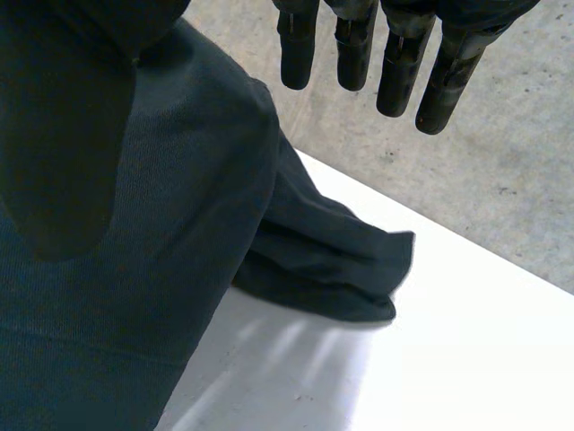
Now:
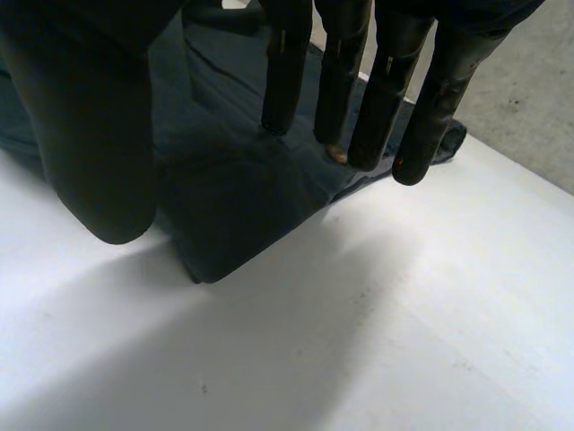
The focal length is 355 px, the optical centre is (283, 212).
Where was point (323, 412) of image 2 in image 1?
out of view
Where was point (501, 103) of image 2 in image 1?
[380, 155]
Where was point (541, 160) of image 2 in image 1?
[417, 199]
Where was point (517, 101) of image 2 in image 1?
[391, 153]
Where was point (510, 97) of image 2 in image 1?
[386, 150]
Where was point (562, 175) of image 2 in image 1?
[434, 211]
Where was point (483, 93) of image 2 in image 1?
[365, 147]
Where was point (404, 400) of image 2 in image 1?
out of view
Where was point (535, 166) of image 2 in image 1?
[414, 205]
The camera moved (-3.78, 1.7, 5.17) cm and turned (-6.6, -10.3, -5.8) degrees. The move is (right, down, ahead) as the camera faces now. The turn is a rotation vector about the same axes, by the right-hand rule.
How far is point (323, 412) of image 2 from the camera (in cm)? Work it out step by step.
In image 1: out of view, so can't triangulate
Depth ≈ 11.5 cm
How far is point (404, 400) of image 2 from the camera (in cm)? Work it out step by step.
In image 1: out of view, so can't triangulate
Depth ≈ 12.7 cm
